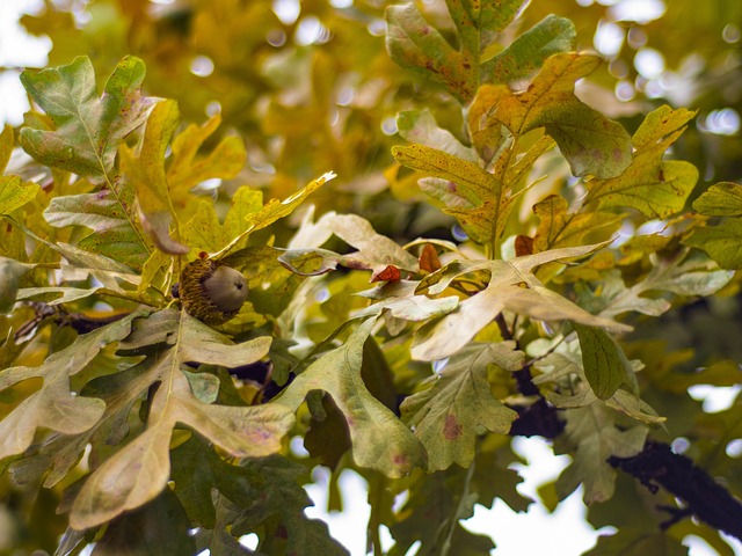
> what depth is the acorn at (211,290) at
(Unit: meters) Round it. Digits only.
0.55
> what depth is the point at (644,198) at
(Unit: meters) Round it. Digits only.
0.58
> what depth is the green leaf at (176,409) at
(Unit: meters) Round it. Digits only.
0.49
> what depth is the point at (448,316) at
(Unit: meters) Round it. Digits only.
0.49
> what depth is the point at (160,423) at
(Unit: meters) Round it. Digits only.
0.48
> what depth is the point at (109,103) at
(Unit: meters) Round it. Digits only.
0.57
